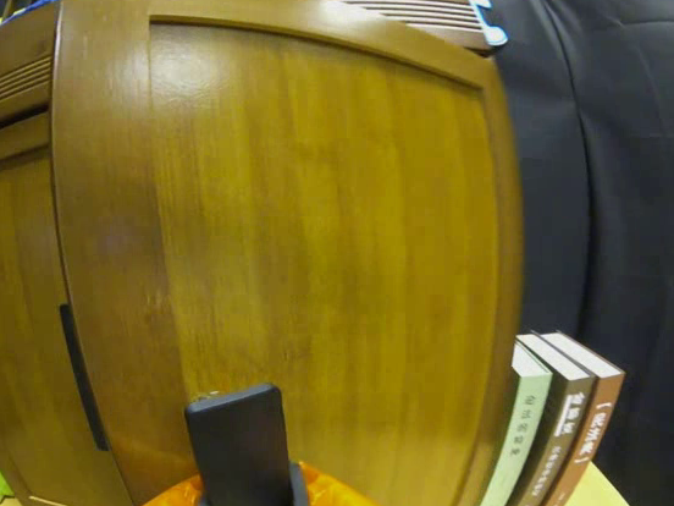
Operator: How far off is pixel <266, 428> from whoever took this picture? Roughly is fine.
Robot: roughly 100mm
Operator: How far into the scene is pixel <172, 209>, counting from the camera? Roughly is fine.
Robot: roughly 107mm
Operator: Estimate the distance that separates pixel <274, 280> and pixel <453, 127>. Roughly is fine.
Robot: roughly 106mm
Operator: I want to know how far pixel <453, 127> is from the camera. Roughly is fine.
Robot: roughly 156mm
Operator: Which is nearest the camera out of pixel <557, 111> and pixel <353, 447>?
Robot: pixel <353, 447>
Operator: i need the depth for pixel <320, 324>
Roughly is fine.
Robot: roughly 135mm
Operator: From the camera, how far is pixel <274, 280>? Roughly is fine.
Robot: roughly 127mm
